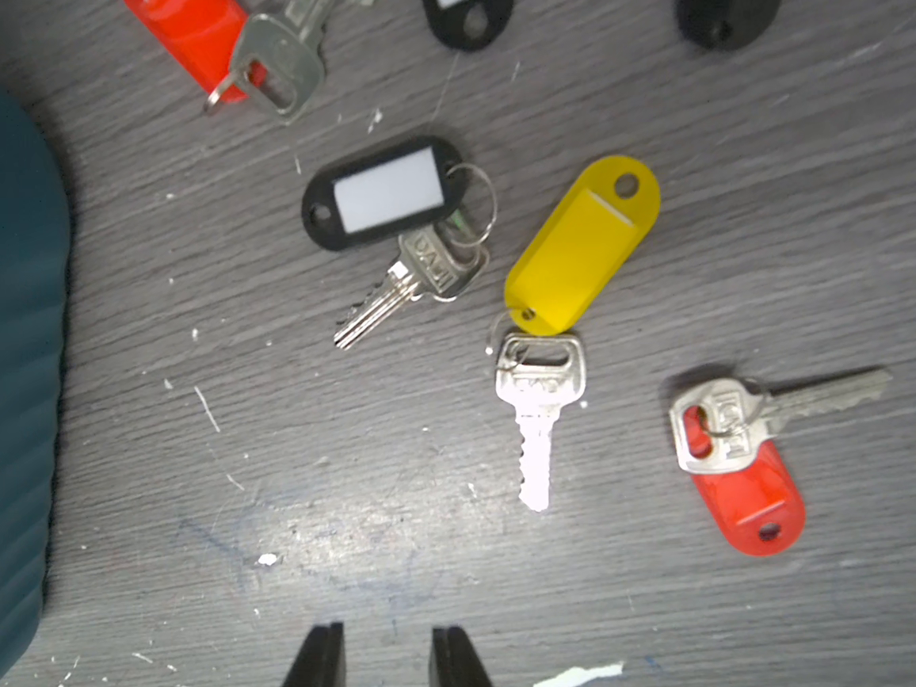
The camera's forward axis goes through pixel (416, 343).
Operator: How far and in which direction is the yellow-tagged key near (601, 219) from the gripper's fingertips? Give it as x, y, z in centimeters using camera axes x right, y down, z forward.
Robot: (5.1, -8.1, 4.5)
